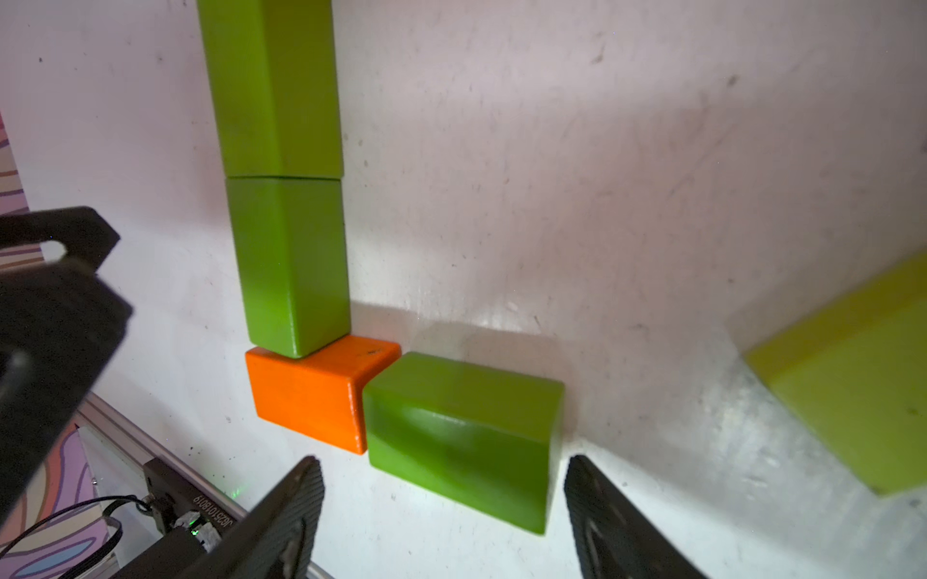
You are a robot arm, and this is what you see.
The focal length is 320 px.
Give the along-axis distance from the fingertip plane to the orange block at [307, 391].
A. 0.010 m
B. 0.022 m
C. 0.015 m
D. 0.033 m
D. 0.033 m
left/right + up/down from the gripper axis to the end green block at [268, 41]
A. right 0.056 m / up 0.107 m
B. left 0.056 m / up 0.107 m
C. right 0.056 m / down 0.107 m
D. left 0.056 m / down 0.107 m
B. left 0.056 m / up 0.107 m
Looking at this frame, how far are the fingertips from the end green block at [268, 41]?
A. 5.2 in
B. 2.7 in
A. 5.2 in
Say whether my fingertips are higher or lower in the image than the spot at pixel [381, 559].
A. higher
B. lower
A. higher
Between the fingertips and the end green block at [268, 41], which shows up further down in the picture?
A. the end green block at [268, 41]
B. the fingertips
B. the fingertips
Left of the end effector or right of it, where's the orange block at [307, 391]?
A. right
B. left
B. left
